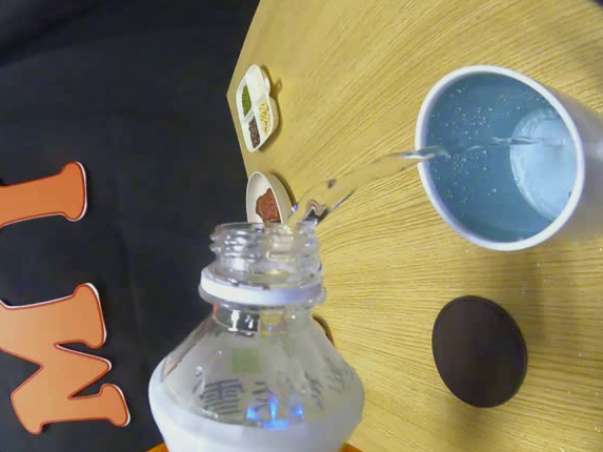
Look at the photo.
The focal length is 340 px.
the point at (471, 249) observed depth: 10 in
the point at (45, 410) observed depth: 20 in
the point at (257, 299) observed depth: 3 in
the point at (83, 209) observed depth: 26 in
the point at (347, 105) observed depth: 15 in
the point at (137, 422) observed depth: 22 in
